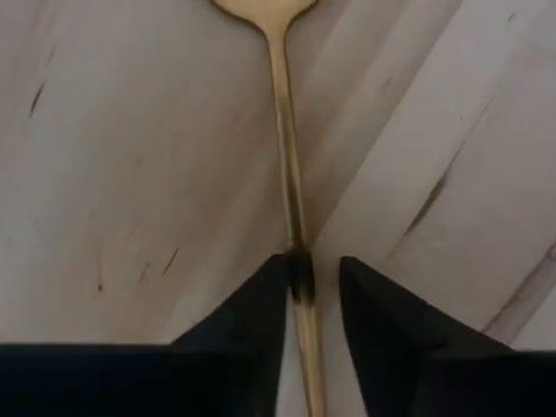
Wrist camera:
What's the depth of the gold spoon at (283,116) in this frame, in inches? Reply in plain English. Along the camera's viewing axis, the gold spoon at (283,116) is 3.3 inches out.
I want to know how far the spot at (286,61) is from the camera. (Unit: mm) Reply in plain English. The distance between the lens and the spot at (286,61) is 83 millimeters.
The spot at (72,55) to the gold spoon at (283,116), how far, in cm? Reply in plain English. The spot at (72,55) and the gold spoon at (283,116) are 4.9 centimeters apart.
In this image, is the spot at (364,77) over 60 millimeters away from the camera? yes
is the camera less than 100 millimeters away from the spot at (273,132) yes
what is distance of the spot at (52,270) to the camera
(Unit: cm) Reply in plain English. The distance from the camera to the spot at (52,270) is 9.3 centimeters.
